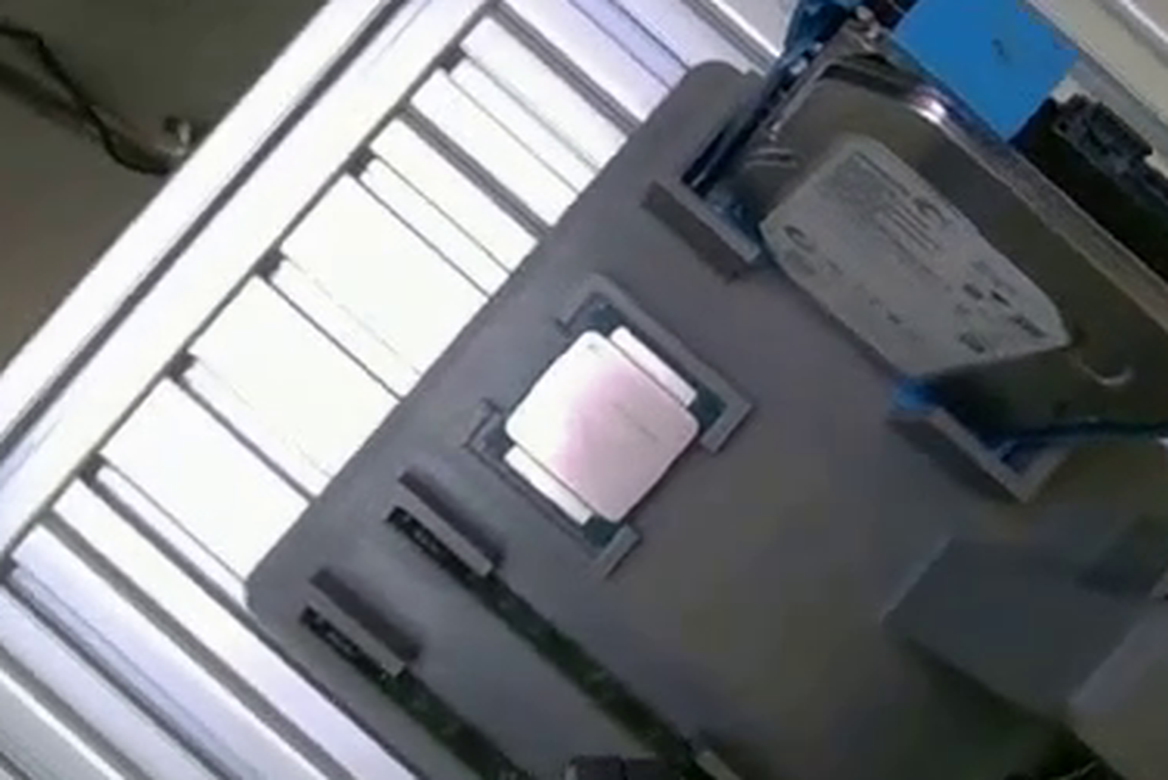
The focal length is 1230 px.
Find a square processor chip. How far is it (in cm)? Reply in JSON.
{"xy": [601, 421], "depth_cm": 33.3}
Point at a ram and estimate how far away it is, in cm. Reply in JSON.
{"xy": [579, 657], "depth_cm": 34.7}
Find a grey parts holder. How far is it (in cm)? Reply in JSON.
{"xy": [874, 591], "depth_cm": 34.6}
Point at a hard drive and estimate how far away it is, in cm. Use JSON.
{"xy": [949, 268], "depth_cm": 24.9}
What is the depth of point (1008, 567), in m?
0.302
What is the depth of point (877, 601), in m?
0.346
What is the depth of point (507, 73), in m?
0.356
